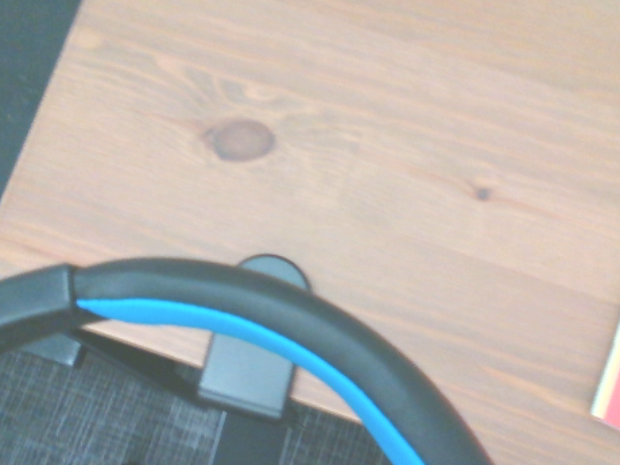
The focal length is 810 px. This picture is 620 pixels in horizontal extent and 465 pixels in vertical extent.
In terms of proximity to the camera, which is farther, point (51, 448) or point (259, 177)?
point (51, 448)

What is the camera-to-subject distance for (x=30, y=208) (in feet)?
1.263

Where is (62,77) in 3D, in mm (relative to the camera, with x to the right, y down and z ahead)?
(-120, -75, 404)

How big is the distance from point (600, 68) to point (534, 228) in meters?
0.088

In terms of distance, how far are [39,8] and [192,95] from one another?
10.6cm

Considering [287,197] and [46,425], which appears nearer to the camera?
[287,197]

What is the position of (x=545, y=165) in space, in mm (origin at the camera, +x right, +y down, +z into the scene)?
(110, -32, 386)

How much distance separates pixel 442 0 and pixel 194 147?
0.143 meters

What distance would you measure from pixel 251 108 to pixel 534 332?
0.169 meters

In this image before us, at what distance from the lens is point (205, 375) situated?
13.73 inches

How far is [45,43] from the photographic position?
1.411ft

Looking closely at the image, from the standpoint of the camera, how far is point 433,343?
0.362 meters

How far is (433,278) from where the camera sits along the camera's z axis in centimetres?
37.1

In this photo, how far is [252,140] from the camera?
1.284ft

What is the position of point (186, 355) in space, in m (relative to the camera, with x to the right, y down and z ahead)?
(-0.055, 0.055, 0.362)

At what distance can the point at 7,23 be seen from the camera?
1.431 ft

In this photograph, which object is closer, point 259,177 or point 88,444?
point 259,177

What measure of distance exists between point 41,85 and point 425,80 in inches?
7.64

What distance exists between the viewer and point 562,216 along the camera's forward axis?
37.9cm

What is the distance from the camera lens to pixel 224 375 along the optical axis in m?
0.348

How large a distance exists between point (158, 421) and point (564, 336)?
813 mm
